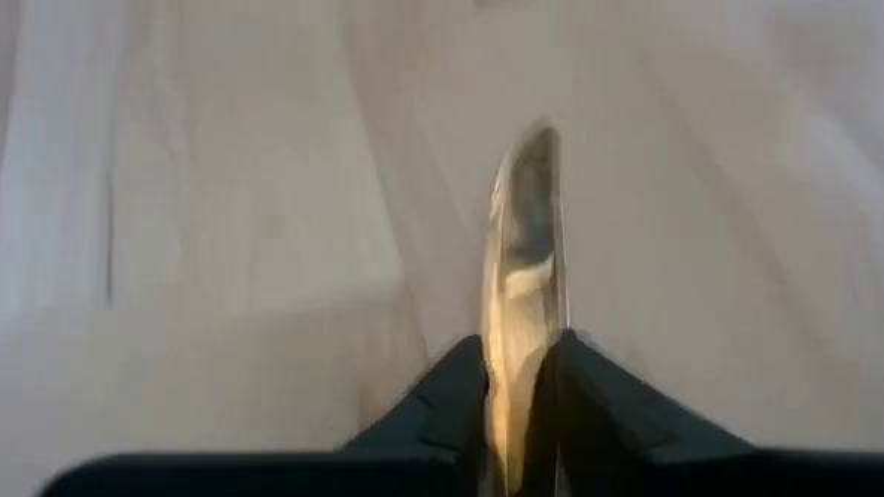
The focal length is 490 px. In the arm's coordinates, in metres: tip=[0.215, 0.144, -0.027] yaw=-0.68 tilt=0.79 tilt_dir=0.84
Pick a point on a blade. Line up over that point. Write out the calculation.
Blade: pixel (524, 293)
Going straight down, the gripper lands at: (520, 349)
Gap right in the picture ≈ 0.000 m
Gap up in the picture ≈ 0.011 m
Picture right, in the arm's axes = (cos(yaw), sin(yaw)) = (cos(-0.68), sin(-0.68)) = (0.778, -0.629)
Picture up, in the arm's axes = (-sin(yaw), cos(yaw)) = (0.629, 0.778)
Move = gap right × picture right + gap up × picture up = 0.000 × (0.778, -0.629) + 0.011 × (0.629, 0.778) = (0.007, 0.009) m
Target = tip + move = (0.215, 0.144) + (0.007, 0.009) = (0.222, 0.153) m
Length of the move = √(0.007² + 0.009²) = 0.011 m
Lined up already (within 0.02 m)? 0.011 < 0.02, so yes
